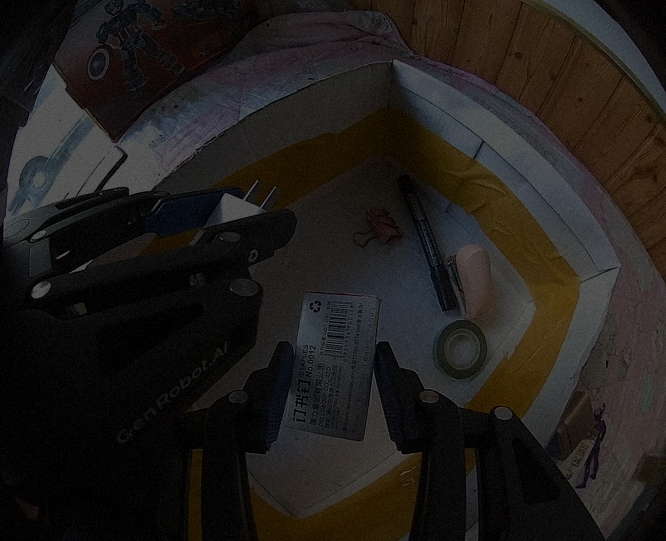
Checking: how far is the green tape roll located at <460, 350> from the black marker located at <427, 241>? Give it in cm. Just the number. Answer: 10
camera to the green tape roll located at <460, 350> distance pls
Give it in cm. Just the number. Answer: 18
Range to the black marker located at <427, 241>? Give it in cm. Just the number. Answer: 21
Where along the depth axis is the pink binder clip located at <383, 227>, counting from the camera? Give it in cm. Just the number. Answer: 21
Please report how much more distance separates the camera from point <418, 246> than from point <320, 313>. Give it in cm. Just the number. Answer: 10
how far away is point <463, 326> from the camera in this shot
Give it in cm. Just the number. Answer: 19
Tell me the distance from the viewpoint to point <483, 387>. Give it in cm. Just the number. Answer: 17
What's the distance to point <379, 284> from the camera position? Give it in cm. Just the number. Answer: 20
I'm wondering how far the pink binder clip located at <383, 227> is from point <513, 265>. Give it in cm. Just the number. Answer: 14
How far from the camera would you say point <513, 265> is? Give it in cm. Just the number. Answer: 21
